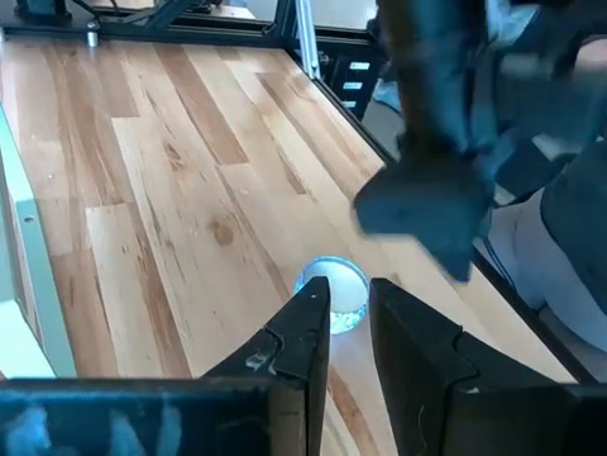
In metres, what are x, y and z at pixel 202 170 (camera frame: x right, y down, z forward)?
(-0.109, -0.062, 0.451)

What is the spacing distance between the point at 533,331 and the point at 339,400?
0.725 ft

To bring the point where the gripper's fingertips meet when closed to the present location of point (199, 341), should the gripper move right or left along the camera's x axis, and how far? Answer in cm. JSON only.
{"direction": "left", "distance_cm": 9.2}

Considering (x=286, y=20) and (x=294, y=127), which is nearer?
(x=294, y=127)

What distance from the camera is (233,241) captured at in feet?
1.269

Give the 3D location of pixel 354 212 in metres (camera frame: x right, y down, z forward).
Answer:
(0.027, -0.008, 0.212)

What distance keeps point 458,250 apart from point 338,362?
5.28 inches

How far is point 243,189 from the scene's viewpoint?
0.443 meters

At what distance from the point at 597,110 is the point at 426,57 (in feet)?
0.289

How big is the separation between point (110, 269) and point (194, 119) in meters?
0.249

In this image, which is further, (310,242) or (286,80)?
(286,80)

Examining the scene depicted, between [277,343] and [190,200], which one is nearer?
[277,343]

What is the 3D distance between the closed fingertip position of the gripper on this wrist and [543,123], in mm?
167

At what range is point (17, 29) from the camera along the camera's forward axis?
550 mm

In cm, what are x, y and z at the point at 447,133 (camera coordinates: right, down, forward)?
(8.2, -5.4, 23.3)

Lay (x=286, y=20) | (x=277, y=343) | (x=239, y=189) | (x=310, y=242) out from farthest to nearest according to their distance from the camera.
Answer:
(x=286, y=20) → (x=239, y=189) → (x=310, y=242) → (x=277, y=343)

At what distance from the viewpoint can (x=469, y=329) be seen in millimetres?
375

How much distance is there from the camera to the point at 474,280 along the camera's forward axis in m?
0.423

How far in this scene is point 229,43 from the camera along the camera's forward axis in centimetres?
69.8

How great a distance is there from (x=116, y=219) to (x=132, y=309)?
0.326 feet

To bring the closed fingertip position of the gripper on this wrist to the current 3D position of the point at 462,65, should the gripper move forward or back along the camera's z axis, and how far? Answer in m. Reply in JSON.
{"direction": "forward", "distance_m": 0.109}

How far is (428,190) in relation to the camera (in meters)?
0.191

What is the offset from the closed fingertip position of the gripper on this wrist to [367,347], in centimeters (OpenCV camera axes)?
(3.9, 7.9, 22.7)

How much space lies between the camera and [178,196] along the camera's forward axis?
1.353 ft

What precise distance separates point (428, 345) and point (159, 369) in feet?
0.859

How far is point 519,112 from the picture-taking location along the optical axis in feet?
0.702

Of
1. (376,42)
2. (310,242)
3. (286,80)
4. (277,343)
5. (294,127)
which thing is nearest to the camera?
(277,343)
